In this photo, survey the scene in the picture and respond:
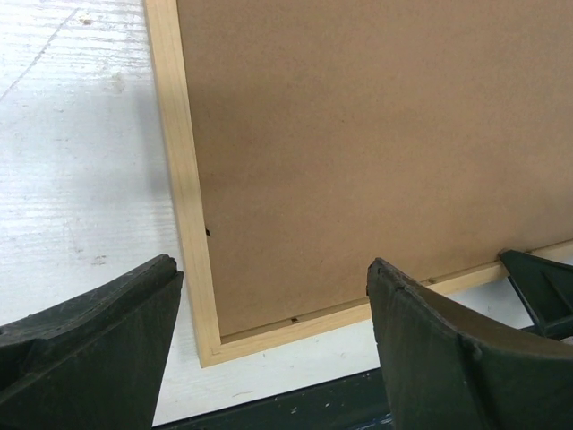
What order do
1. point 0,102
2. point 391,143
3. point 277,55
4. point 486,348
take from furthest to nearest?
point 391,143, point 277,55, point 0,102, point 486,348

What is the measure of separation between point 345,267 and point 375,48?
15.8 centimetres

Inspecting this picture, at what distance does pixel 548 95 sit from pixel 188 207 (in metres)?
0.32

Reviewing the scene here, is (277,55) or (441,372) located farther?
(277,55)

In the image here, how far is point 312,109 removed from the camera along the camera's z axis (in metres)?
0.26

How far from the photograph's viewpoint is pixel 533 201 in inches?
14.32

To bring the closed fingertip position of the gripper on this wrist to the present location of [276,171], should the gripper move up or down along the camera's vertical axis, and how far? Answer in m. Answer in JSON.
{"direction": "up", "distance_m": 0.047}

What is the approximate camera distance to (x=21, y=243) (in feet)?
0.70

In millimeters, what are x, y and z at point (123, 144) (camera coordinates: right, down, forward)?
(-93, -40, 220)

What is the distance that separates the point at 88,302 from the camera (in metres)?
0.09

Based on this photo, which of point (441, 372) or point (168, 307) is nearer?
point (441, 372)

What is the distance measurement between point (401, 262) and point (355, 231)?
5.8cm

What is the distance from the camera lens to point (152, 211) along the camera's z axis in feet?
0.78

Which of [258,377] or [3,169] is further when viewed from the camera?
[258,377]

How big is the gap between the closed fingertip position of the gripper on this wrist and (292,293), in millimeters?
146

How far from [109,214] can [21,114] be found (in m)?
0.07

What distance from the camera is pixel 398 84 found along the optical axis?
0.894 feet

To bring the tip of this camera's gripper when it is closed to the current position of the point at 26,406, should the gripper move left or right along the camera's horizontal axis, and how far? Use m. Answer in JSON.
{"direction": "left", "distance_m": 0.037}

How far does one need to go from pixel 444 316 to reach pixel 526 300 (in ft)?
0.96

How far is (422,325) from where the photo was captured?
0.288 feet

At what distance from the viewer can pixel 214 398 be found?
0.974 feet

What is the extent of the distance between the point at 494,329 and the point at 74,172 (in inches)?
8.47

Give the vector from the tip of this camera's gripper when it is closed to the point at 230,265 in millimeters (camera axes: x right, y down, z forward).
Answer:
(-32, 15, 113)

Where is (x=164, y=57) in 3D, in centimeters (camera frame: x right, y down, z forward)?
(-6.5, -8.4, 20.7)

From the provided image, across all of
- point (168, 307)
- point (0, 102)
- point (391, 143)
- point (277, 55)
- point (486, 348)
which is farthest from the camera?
point (391, 143)

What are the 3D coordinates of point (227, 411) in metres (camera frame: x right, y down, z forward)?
(-0.047, 0.157, 0.306)

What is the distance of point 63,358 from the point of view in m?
0.07
